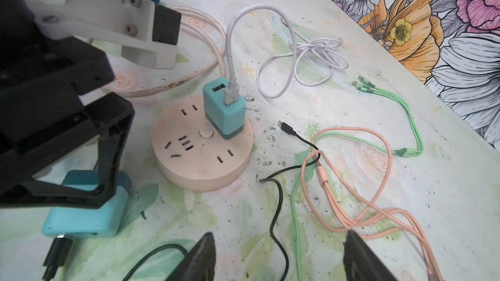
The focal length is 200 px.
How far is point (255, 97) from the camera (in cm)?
30.5
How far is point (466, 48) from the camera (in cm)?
46.4
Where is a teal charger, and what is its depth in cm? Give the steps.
Pixel: (227, 117)
Edge pixels: (205, 84), (242, 129)
Apparent size = sqrt((242 - 205)**2 + (129 - 84)**2) = 58 px
True size ~ 5.5 cm
Depth = focal length * true size / apparent size = 200 * 5.5 / 58 = 19.0 cm
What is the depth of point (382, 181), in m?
0.289
